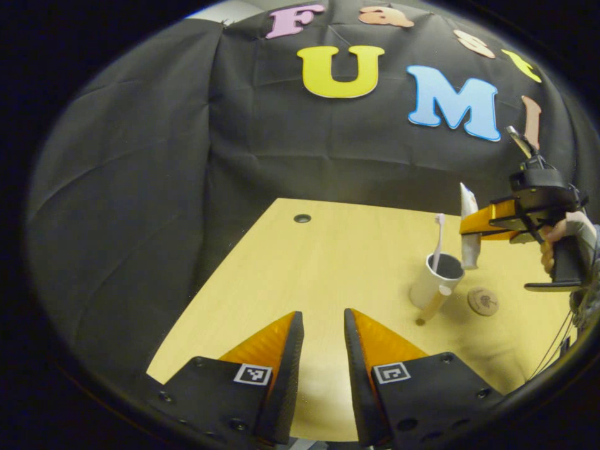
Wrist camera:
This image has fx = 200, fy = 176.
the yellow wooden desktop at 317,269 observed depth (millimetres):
468
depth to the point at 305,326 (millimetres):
321
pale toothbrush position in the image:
435,256
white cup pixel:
437,282
